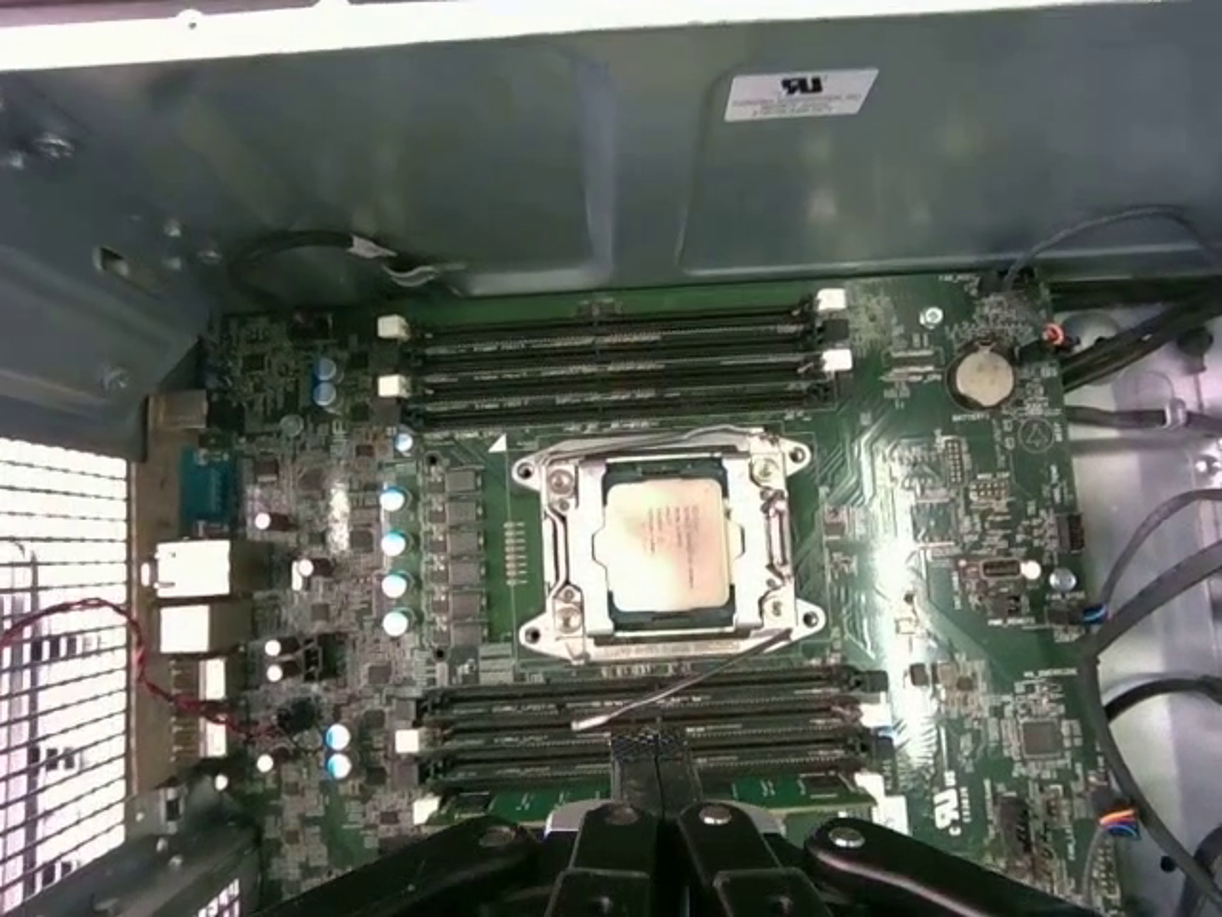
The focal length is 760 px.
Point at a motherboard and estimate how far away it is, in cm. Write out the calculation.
Position in the image: (531, 507)
Endpoints: (255, 618), (1081, 582)
Size in the image = √((1081 - 255)² + (618 - 582)²) = 827 px
Real size ≈ 28.1 cm
Distance from the camera = focal length · real size / size in the image = 760 · 28.1 / 827 = 25.8 cm
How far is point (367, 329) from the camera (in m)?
0.269
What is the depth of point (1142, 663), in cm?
26.7
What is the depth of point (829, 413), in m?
0.264
